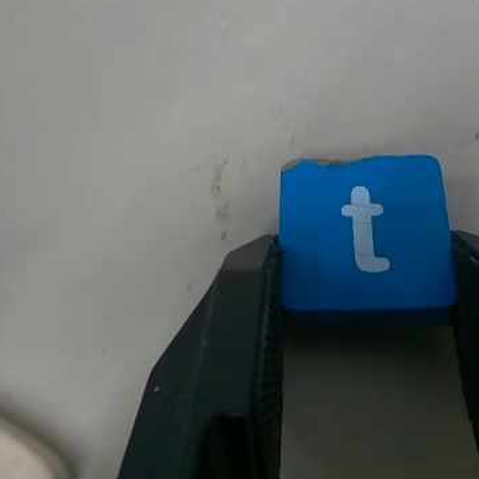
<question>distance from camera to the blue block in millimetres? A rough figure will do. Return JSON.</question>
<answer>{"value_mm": 92}</answer>
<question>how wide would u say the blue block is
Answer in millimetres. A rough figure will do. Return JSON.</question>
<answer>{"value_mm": 29}</answer>
